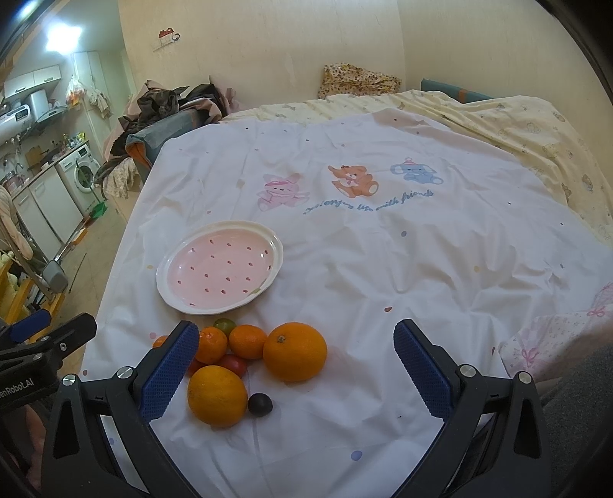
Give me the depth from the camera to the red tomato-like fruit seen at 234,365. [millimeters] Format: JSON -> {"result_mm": 222}
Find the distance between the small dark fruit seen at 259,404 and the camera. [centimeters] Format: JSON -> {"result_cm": 18.6}
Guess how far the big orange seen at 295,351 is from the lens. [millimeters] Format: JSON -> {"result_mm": 201}
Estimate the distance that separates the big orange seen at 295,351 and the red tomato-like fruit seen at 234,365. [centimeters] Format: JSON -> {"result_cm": 7.3}
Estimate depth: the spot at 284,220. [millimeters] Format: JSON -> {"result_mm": 421}
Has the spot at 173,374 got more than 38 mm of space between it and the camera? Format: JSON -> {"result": true}
